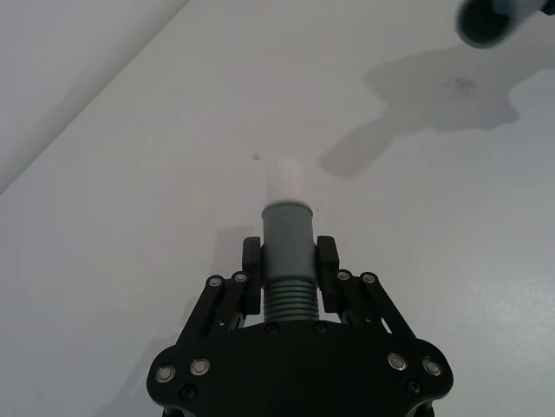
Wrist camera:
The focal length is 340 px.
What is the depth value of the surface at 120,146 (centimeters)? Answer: It's about 29.0 centimeters away.
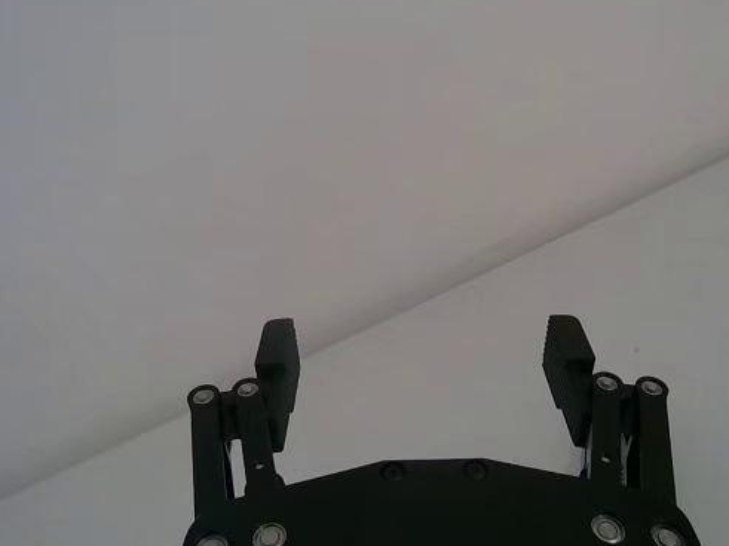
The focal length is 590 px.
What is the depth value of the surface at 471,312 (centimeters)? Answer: It's about 40.6 centimeters away.
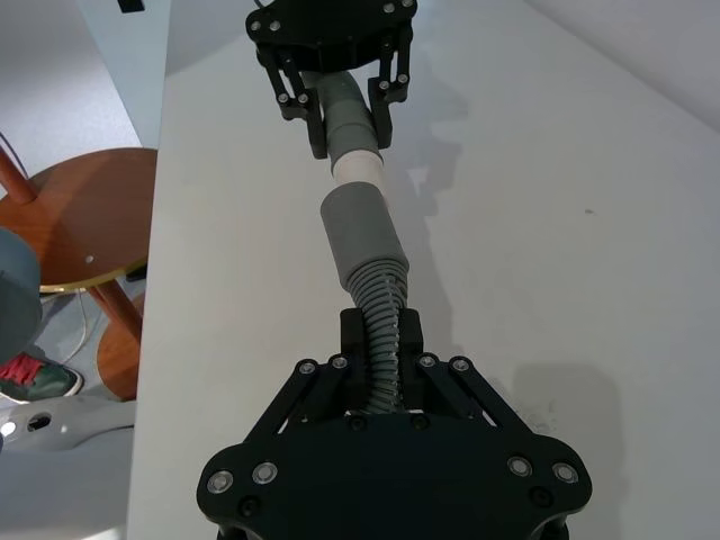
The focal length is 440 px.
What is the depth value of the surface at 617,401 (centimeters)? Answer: It's about 23.8 centimeters away.
